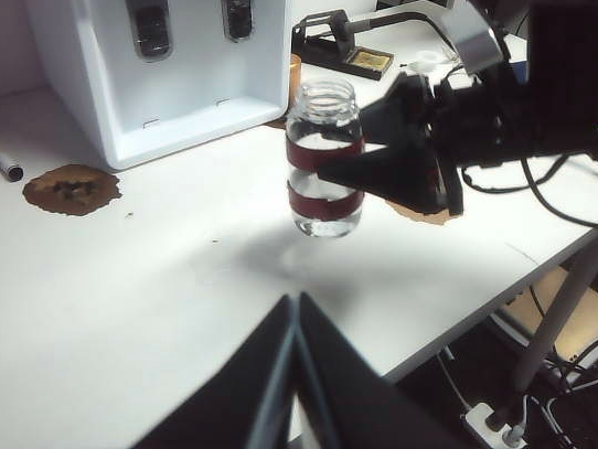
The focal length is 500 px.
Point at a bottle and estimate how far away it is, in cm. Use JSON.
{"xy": [323, 131], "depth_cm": 36.4}
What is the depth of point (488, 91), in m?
0.342
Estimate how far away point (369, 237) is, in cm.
52.3
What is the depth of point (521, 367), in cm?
110.9
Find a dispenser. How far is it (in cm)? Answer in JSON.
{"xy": [162, 23], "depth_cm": 51.8}
